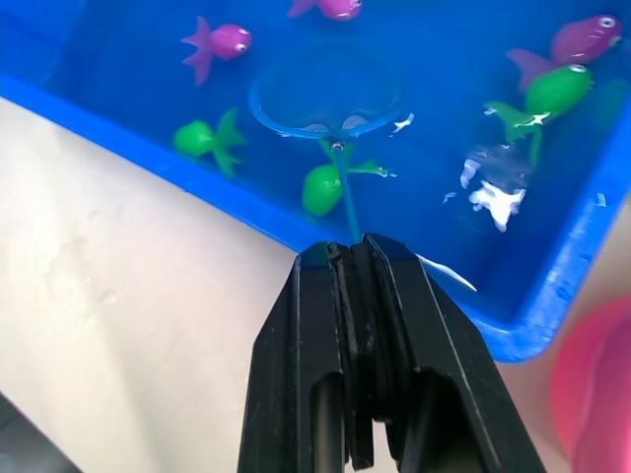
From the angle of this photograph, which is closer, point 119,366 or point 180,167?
point 180,167

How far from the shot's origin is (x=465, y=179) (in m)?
0.17

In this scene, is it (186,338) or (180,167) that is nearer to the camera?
(180,167)

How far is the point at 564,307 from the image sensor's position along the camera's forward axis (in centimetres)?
10.3

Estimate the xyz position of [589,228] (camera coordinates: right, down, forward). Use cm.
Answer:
(7.5, -0.1, 10.5)

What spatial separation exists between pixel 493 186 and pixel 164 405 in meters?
0.21

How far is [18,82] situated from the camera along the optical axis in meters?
0.18

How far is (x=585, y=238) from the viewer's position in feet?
0.34

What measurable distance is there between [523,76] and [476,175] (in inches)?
1.94

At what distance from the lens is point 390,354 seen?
62mm

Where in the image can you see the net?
[329, 97]

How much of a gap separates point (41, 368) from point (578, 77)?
33.0cm

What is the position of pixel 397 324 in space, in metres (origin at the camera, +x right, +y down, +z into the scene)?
(0.013, 0.015, 0.062)

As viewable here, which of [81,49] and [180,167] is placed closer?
[180,167]

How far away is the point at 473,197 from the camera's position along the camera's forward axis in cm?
16.5

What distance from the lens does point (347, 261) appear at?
0.08m

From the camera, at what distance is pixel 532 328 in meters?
0.10

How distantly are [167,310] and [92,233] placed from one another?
0.07 metres
